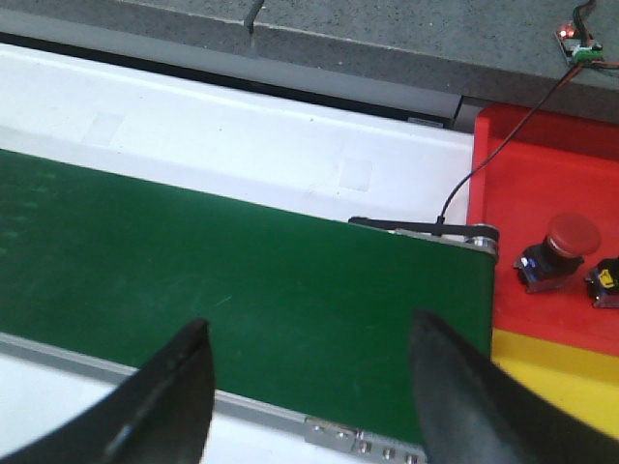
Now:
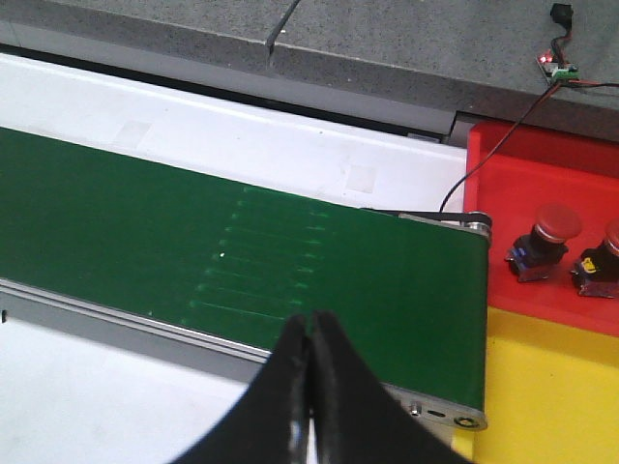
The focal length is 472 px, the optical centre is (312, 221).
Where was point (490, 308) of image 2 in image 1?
[496, 331]
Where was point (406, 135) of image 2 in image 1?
[406, 120]
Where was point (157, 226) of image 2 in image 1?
[125, 253]
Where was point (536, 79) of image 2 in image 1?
[554, 60]
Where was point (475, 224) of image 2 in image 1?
[480, 239]
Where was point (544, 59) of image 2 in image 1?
[563, 33]
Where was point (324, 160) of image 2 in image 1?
[315, 154]
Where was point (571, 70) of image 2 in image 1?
[594, 48]
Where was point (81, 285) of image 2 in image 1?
[43, 327]
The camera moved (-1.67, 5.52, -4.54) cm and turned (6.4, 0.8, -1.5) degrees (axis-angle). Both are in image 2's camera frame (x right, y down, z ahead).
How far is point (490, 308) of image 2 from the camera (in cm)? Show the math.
In image 1: (496, 331)
Lens distortion: small
Without the rotation = (496, 331) rotated by (-6.4, -0.8, 1.5) degrees = (491, 392)
Parallax in y = 392 − 308 = 84 px
Pixels from centre = 392 − 221 = 171 px
Depth = (focal length × move down − pixels from centre × move ahead) / parallax = (472 × 5.52 − 171 × (-4.54)) / 84 = (2605.44 − (-776.34)) / 84 = 3381.78 / 84 = 40.3 cm
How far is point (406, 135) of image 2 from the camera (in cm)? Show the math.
In image 1: (406, 120)
Lens distortion: small
Without the rotation = (406, 120) rotated by (-6.4, -0.8, 1.5) degrees = (399, 177)
Parallax in y = 177 − 135 = 42 px
Pixels from centre = 177 − 221 = -44 px
Depth = (focal length × move down − pixels from centre × move ahead) / parallax = (472 × 5.52 − (-44) × (-4.54)) / 42 = (2605.44 − 199.76) / 42 = 2405.68 / 42 = 57.3 cm
